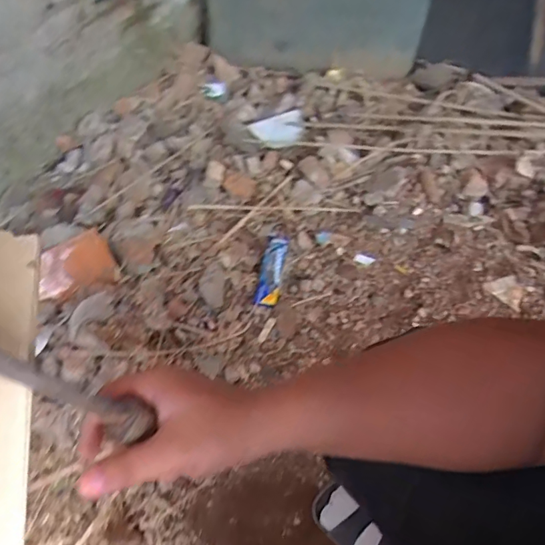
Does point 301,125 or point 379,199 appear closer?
point 379,199

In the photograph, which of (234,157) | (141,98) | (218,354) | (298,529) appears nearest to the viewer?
(298,529)

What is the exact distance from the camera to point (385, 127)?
131.5 cm

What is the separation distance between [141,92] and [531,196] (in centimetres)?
118.0

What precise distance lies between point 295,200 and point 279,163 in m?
0.157

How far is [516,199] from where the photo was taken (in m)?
1.099

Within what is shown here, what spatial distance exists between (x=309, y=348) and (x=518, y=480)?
59.2cm

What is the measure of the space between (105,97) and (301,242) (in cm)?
76.4

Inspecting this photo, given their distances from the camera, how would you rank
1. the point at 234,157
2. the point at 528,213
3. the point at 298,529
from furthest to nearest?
the point at 234,157 > the point at 528,213 > the point at 298,529

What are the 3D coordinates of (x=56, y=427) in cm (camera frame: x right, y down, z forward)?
(-38.0, 27.3, 82.5)

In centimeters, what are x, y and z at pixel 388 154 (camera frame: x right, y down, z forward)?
(29.3, -29.8, 118.4)

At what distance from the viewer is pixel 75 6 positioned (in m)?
1.241

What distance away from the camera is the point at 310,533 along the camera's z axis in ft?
2.413

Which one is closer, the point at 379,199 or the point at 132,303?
the point at 132,303

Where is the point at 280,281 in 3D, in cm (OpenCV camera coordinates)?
(1.7, 2.0, 102.3)

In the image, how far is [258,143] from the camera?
51.83 inches

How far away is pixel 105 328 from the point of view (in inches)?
35.77

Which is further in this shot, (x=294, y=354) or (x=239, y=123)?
(x=239, y=123)

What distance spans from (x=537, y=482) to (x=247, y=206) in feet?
2.877

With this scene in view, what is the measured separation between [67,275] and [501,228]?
0.954 metres

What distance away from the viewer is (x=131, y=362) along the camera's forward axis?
0.894 meters

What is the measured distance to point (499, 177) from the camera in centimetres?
110.4

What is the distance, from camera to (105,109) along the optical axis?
1365mm
